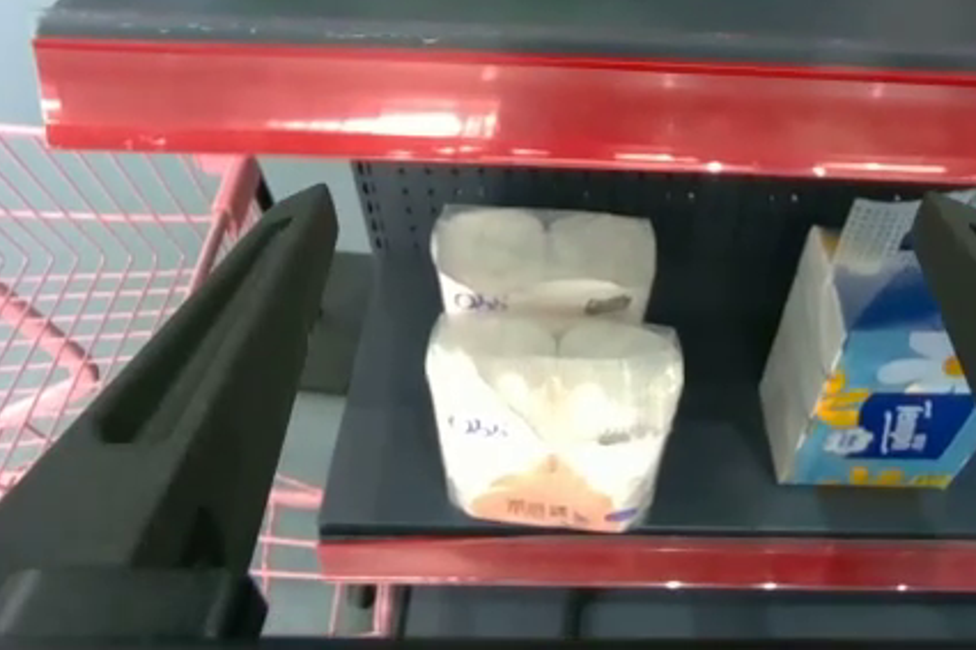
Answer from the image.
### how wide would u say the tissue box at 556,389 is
roughly 6.2 in

